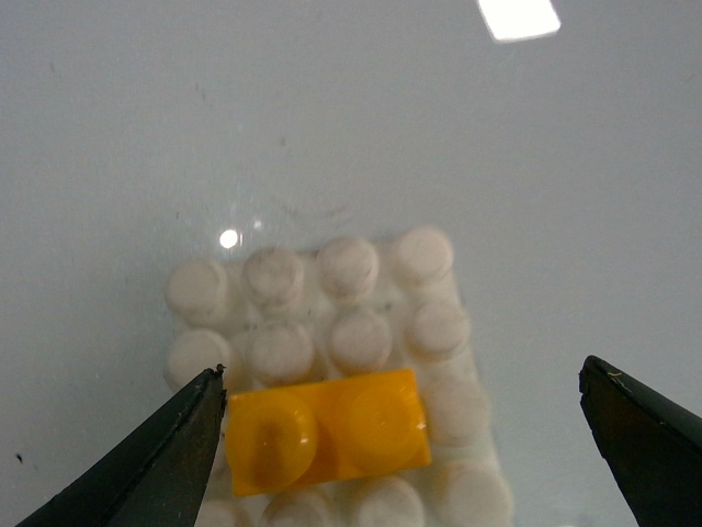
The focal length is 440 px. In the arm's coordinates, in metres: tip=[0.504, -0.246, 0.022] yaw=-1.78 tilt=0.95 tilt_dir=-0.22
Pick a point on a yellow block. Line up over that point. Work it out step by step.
Yellow block: at (357, 427)
Where the gripper would land: (375, 387)
Offset right in the image ≈ -0.006 m
Offset up in the image ≈ -0.011 m
Image right, in the arm's axes = (cos(yaw), sin(yaw)) = (cos(-1.78), sin(-1.78)) = (-0.208, -0.978)
Image up, in the arm's axes = (-sin(yaw), cos(yaw)) = (0.978, -0.208)
Move = offset right * image right + offset up * image up = -0.006 * (-0.208, -0.978) + (-0.011) * (0.978, -0.208) = (-0.010, 0.008) m
Goal = tip + move = (0.504, -0.246) + (-0.010, 0.008) = (0.494, -0.238) m
Distance to move = sqrt((-0.010)^2 + 0.008^2) = 0.013 m
Lined up before the move (within 0.02 m)? 0.013 < 0.02, so yes
